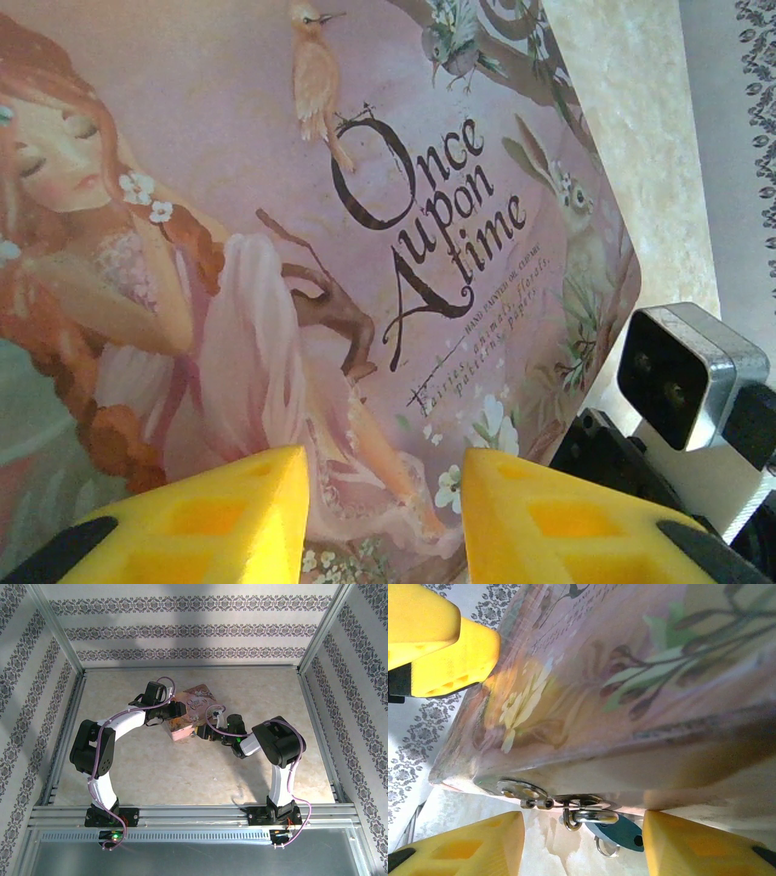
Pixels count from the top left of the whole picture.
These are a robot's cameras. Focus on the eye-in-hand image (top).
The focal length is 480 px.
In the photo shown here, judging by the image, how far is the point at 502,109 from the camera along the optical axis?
0.493ft

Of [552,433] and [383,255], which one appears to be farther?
[552,433]

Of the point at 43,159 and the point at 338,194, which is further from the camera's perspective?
the point at 338,194

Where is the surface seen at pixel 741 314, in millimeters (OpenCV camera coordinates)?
(449, 23, 586)

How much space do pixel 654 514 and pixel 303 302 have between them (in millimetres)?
72

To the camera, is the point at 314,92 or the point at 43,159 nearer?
the point at 43,159

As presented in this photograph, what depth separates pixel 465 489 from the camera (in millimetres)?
89

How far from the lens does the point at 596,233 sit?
0.184 meters

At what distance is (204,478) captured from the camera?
0.075 metres

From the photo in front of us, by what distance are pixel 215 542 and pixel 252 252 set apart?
0.176 feet

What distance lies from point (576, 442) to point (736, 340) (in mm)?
80

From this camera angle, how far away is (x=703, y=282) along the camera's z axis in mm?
516

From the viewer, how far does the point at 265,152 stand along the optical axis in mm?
98

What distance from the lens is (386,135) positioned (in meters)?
0.119

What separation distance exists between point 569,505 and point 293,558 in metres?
0.047

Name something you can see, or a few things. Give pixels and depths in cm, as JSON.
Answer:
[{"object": "lid", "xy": [363, 219], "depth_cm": 11.4}]

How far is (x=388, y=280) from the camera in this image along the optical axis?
11.8 centimetres

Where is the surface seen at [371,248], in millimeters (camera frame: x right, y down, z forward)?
(-2, -11, 114)
